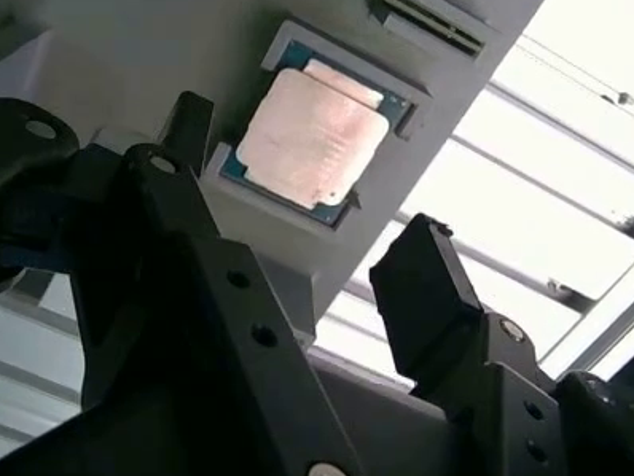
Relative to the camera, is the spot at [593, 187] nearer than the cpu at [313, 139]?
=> no
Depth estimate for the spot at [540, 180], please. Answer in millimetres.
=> It's roughly 254 mm from the lens.
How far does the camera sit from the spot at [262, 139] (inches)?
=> 8.5 in.
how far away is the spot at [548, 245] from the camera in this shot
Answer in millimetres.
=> The camera is 270 mm from the spot at [548, 245].
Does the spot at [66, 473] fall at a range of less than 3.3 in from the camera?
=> yes
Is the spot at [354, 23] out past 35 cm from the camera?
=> no
